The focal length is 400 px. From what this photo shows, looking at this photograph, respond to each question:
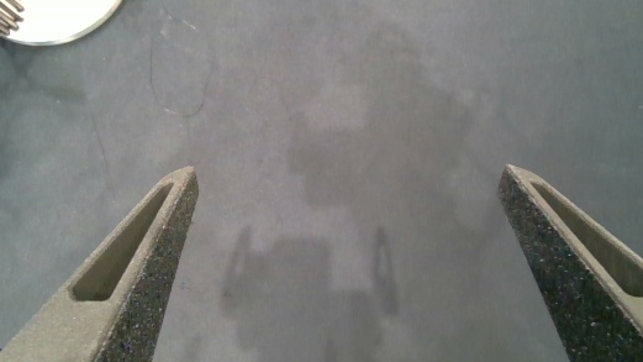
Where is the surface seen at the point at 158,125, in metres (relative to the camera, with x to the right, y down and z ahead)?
(-0.124, -0.042, 0.302)

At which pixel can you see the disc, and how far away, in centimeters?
[73, 19], 30.0 centimeters

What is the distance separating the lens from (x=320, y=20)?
322mm

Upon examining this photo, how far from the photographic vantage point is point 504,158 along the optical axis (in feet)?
1.051

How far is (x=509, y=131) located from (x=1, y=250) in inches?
15.58

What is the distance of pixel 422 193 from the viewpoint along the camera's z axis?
312 millimetres

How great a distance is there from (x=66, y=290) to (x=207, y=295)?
0.225 m

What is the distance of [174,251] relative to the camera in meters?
0.107

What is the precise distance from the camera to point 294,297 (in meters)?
0.295

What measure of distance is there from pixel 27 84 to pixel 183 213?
0.896 ft

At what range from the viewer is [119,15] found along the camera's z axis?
31.0cm

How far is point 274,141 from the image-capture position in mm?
308

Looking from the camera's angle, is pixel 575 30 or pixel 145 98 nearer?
pixel 145 98

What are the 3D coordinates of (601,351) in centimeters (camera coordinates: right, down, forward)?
(5.7, 3.5, 8.1)

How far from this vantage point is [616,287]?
79 millimetres

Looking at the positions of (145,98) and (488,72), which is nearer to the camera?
(145,98)

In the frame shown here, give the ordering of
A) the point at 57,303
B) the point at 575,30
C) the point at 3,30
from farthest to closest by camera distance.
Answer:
the point at 575,30, the point at 3,30, the point at 57,303

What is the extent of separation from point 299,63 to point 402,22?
0.296 feet
